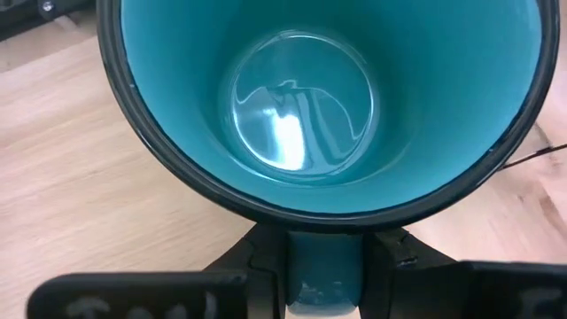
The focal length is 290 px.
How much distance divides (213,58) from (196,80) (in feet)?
0.047

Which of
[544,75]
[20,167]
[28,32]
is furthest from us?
[28,32]

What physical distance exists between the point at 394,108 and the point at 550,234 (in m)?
0.176

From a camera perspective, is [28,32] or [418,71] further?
[28,32]

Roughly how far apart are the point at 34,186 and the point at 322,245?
8.97 inches

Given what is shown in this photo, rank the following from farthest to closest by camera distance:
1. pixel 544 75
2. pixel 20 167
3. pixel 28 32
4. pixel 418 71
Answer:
pixel 28 32 > pixel 20 167 > pixel 418 71 > pixel 544 75

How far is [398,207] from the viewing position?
0.198 feet

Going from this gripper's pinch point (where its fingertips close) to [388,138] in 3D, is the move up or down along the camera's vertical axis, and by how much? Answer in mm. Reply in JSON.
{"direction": "up", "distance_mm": 27}

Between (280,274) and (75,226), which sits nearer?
(280,274)

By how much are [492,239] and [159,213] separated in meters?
0.228

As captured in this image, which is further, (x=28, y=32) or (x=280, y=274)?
(x=28, y=32)

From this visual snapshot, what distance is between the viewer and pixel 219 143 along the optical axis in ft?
0.350

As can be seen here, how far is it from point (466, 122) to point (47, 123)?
27.3cm

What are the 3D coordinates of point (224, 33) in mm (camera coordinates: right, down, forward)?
(-23, -49, 109)

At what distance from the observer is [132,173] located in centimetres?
19.9

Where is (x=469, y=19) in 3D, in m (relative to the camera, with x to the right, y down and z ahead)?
(0.053, -0.041, 0.082)

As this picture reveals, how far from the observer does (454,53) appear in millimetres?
88

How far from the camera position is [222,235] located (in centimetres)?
18.0

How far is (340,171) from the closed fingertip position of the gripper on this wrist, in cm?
2.1

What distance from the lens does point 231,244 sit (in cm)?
17.9

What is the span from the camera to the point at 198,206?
188 millimetres

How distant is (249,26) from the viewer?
0.377 ft

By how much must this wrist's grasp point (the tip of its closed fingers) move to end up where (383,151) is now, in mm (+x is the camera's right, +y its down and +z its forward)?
(28, -22, 2)

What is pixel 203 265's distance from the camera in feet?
0.581

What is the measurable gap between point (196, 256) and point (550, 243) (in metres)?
0.237

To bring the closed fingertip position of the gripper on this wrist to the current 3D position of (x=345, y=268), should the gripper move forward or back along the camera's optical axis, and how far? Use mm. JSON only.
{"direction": "back", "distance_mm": 26}

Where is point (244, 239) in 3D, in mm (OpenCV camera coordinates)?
(-10, 20, 73)
